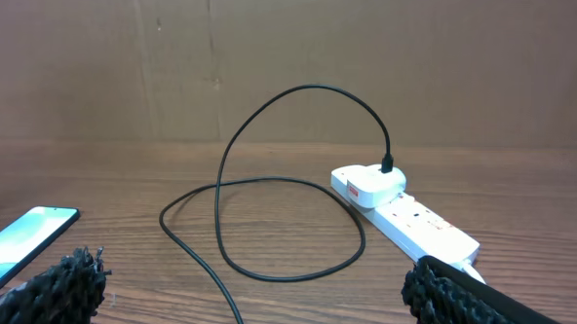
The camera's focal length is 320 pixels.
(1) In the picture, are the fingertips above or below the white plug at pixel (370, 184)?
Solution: Below.
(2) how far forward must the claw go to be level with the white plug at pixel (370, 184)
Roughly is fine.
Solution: About 26 centimetres.
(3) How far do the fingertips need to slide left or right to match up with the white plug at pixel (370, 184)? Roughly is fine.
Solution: Right by 13 centimetres.
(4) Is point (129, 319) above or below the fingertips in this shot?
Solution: Below.
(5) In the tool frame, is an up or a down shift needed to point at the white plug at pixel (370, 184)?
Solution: Down.
